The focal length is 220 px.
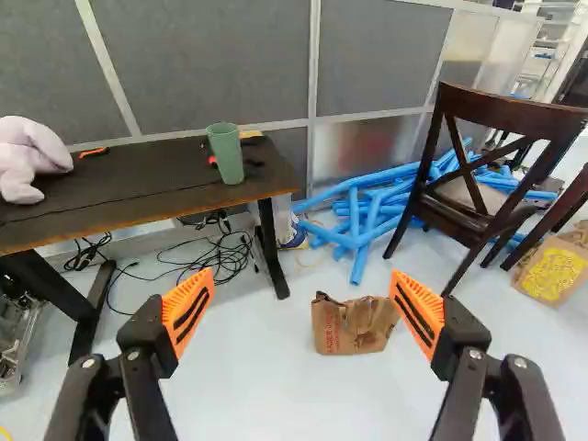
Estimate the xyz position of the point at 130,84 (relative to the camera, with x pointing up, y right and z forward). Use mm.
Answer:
(578, -684, 849)

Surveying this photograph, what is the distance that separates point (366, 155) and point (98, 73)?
1.44 meters

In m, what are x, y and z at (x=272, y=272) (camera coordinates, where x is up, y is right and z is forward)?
(-0.231, -0.165, 1.190)

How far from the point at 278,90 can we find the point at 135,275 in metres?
1.26

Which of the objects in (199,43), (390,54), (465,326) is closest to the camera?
(465,326)

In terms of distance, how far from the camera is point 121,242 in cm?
125.9

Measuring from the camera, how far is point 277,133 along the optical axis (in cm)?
120.1

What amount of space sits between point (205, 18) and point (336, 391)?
151.8cm

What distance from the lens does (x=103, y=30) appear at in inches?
28.72

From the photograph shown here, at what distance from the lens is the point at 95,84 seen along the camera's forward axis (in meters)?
0.81

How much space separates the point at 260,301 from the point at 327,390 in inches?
19.08

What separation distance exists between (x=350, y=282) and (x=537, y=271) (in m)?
0.95

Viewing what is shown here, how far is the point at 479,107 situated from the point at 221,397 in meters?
1.30

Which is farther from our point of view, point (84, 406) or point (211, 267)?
point (211, 267)

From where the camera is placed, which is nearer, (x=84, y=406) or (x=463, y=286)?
(x=84, y=406)

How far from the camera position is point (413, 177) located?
1.74 meters

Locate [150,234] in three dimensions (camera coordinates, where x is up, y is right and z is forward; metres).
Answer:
(-0.028, -0.912, 1.300)

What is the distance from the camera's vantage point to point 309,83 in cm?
110.4

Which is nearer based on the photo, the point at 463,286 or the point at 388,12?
the point at 388,12

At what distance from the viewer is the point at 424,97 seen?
1.44 meters

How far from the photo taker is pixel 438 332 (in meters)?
0.12

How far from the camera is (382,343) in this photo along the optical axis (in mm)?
910

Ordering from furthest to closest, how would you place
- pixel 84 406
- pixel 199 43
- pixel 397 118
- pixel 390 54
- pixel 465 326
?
pixel 397 118
pixel 390 54
pixel 199 43
pixel 465 326
pixel 84 406
